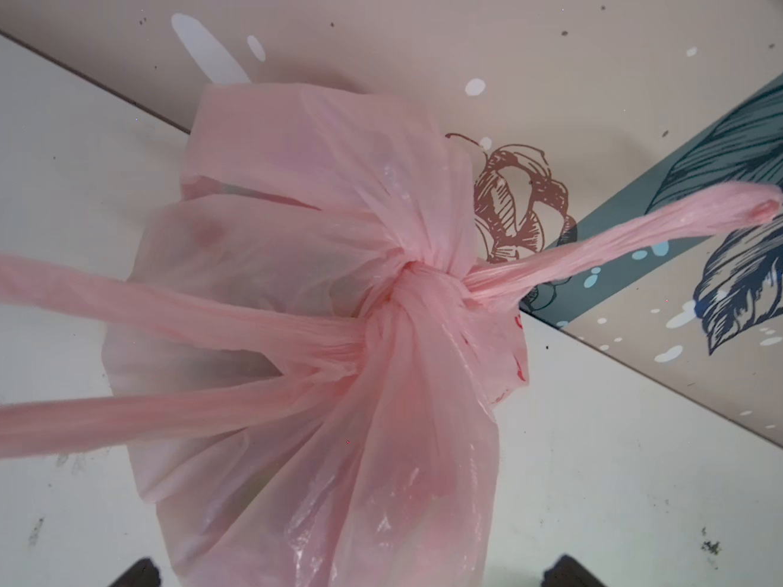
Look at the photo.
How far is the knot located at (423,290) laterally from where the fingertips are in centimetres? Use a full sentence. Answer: With respect to the gripper tips, the lateral displacement of the knot located at (423,290) is 2.7 centimetres right.
